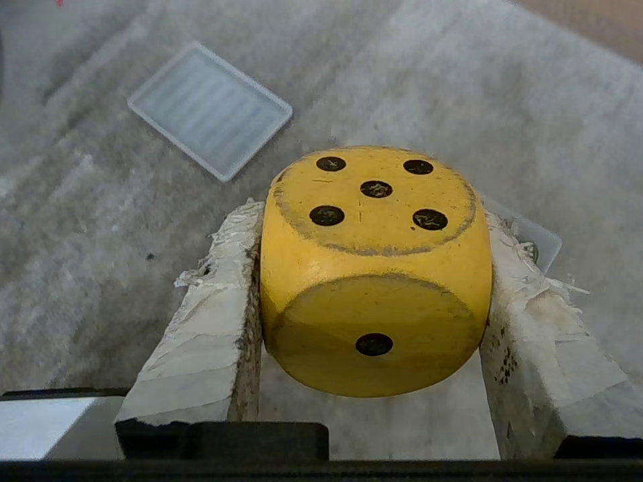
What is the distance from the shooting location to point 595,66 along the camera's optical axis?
762mm

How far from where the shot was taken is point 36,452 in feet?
1.315

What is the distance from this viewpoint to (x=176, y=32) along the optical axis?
871 millimetres

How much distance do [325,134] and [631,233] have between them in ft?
1.712

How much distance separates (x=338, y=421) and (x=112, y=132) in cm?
64.5

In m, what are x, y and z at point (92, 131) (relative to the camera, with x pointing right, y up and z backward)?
(-0.428, 0.205, -0.812)

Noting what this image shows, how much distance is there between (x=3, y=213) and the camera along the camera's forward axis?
30.43 inches

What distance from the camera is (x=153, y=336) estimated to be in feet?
2.216

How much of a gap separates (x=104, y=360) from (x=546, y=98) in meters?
0.855

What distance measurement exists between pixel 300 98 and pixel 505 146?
37.1cm

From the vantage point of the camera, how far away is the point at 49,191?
2.553ft

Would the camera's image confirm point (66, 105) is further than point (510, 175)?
Yes

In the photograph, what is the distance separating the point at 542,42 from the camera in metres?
0.788

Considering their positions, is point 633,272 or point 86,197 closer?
point 633,272

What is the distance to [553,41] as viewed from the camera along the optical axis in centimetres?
78.7

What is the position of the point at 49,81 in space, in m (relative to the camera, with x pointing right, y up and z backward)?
(-0.540, 0.317, -0.861)

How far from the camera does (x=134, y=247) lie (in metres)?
0.727

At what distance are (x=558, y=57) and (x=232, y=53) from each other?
0.610 meters

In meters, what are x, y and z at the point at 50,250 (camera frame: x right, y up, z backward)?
(-0.462, -0.017, -0.740)

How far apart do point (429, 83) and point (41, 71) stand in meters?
0.766

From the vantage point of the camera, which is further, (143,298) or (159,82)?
(159,82)
